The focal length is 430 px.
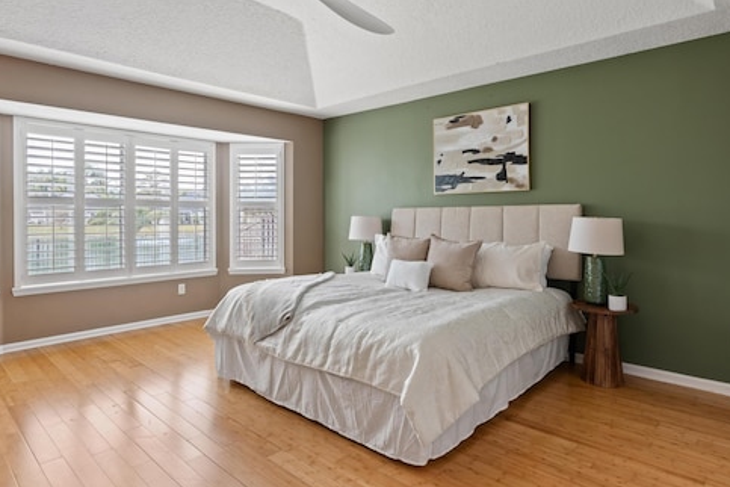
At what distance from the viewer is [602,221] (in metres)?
3.11

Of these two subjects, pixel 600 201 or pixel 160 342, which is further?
pixel 160 342

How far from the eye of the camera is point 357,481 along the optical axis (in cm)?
210

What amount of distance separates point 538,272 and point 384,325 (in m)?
1.68

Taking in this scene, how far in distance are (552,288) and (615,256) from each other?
57 centimetres

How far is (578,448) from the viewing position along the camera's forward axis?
2339 mm

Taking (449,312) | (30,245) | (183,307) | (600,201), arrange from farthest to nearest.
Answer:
(183,307) → (30,245) → (600,201) → (449,312)

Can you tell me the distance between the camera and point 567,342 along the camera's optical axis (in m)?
3.63

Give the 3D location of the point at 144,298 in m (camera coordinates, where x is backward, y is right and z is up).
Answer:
(-5.10, -2.51, -0.63)

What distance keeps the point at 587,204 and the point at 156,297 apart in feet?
15.5

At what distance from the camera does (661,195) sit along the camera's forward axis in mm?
3220

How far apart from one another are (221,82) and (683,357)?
15.7 feet

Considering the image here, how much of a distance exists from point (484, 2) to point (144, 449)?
143 inches

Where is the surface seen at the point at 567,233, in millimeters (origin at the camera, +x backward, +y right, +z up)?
(-3593, 1740, 87)

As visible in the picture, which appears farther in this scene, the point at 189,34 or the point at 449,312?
the point at 189,34

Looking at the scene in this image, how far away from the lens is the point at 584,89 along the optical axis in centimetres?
358

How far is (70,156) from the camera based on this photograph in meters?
4.58

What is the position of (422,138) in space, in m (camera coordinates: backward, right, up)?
(-4.80, 0.66, 1.19)

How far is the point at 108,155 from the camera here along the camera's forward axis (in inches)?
189

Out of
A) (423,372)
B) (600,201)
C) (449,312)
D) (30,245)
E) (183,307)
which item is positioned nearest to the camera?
(423,372)

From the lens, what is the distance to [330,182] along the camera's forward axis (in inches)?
235

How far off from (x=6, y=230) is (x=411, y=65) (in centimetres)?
415
